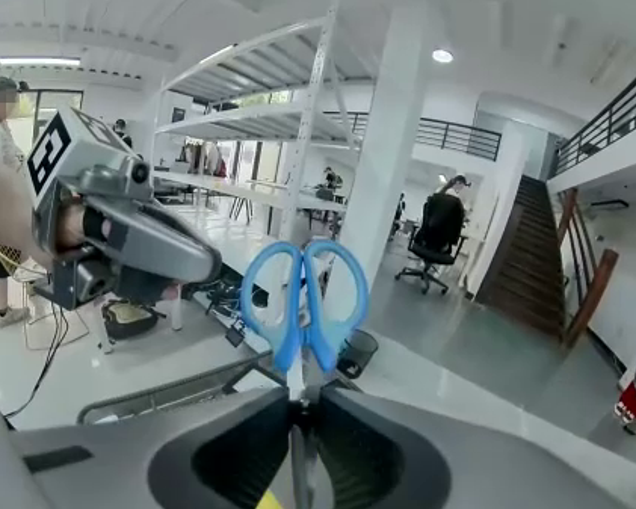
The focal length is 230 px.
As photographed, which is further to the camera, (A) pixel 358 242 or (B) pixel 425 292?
(B) pixel 425 292

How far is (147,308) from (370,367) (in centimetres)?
169.6

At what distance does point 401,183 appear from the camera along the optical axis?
129.5cm

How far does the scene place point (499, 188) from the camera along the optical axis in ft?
9.188

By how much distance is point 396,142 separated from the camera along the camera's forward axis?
3.660 feet

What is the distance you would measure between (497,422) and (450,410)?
0.323 m

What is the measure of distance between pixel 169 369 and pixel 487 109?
324.40 inches

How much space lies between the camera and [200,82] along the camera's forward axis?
1527 millimetres

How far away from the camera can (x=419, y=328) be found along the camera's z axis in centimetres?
164.4

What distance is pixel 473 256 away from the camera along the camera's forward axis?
295.2 centimetres

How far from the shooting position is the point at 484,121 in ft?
16.650

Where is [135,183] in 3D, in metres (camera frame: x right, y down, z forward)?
(-0.164, -0.068, 0.169)

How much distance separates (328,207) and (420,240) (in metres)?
1.913

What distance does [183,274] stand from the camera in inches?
5.66

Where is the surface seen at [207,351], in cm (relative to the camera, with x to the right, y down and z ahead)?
(-73.8, 63.7, 133.8)

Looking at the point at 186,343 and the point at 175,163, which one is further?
the point at 175,163

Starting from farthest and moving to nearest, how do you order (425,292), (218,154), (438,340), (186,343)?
(218,154), (425,292), (438,340), (186,343)

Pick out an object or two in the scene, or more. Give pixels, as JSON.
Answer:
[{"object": "blue handles", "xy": [304, 295]}]
